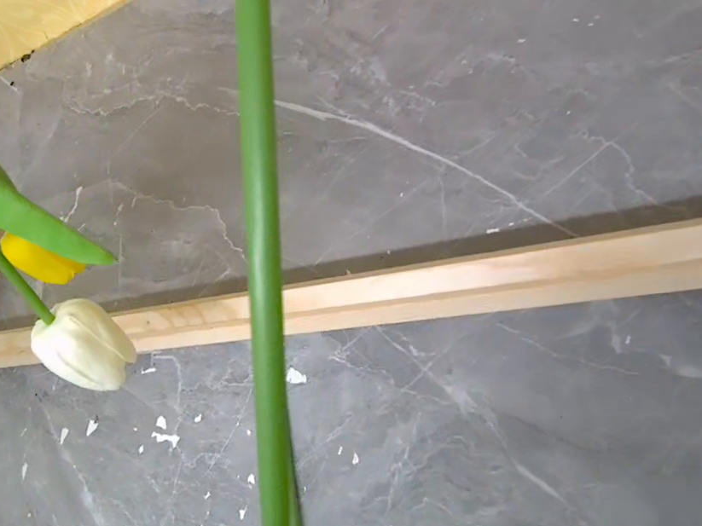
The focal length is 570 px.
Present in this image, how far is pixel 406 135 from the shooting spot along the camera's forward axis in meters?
0.369

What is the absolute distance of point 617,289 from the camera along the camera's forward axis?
26.2 cm

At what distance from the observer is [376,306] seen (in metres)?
0.306

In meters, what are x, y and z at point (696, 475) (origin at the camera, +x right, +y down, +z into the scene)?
(0.131, 0.077, 0.248)

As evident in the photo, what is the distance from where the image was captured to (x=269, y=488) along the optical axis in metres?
0.084

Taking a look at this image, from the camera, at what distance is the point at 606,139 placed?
316 mm

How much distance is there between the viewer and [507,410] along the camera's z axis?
28.4 cm

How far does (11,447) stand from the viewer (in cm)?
41.5

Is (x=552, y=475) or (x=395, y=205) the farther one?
(x=395, y=205)

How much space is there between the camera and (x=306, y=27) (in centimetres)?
44.8

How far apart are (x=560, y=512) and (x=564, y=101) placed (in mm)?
196

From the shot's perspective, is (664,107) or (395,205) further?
(395,205)

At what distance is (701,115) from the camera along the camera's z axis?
30.1 centimetres

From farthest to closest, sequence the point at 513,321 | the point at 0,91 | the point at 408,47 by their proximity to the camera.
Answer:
1. the point at 0,91
2. the point at 408,47
3. the point at 513,321

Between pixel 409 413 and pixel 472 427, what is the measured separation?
3.2 cm

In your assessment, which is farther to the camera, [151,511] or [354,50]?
[354,50]

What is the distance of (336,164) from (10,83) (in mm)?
507

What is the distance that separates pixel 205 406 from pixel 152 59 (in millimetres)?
336

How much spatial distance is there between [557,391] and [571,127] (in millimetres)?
132

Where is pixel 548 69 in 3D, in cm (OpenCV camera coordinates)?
(10.8, -10.2, 34.4)

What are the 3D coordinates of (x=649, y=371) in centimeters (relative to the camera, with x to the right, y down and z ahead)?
(12.4, 4.3, 26.8)

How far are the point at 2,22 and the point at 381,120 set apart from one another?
558 mm

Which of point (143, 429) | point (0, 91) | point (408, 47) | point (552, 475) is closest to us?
point (552, 475)
